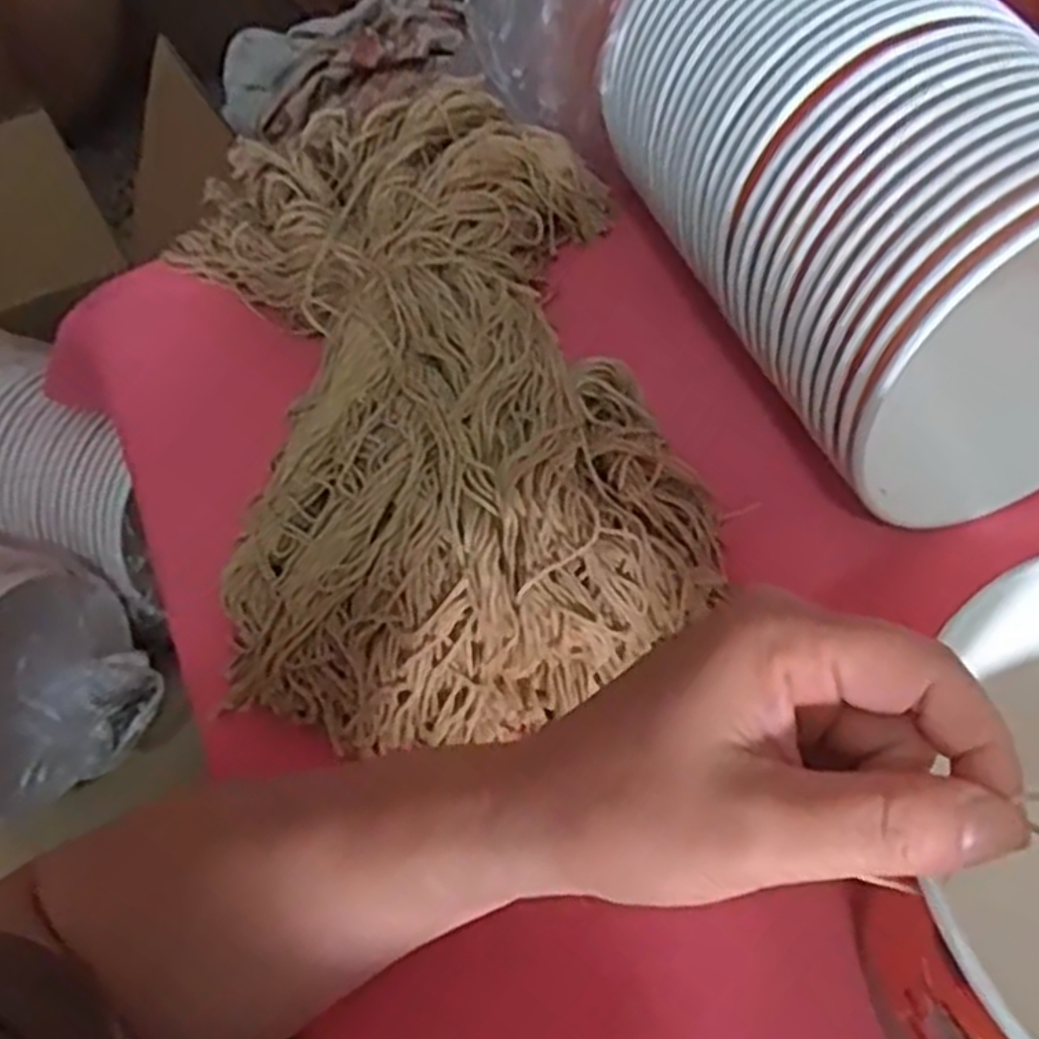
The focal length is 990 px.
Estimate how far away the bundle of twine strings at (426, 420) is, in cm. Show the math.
Edge pixels: (418, 84), (502, 740)
Actual size ~ 30.8 cm
Size in pixels = sqrt((502 - 418)**2 + (740 - 84)**2) = 661 px
Depth = focal length * actual size / size in pixels = 990 * 30.8 / 661 = 46.1 cm
